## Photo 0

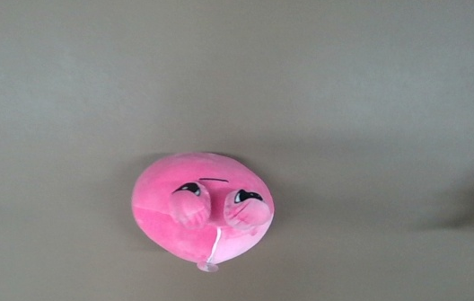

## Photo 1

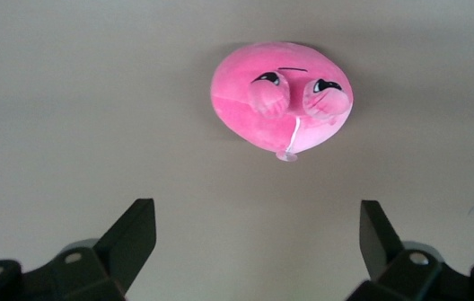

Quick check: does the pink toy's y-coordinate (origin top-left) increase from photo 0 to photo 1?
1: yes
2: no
2
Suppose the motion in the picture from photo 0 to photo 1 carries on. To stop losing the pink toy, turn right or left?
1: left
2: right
2
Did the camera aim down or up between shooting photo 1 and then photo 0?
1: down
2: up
2
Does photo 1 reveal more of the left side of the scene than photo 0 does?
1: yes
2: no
1
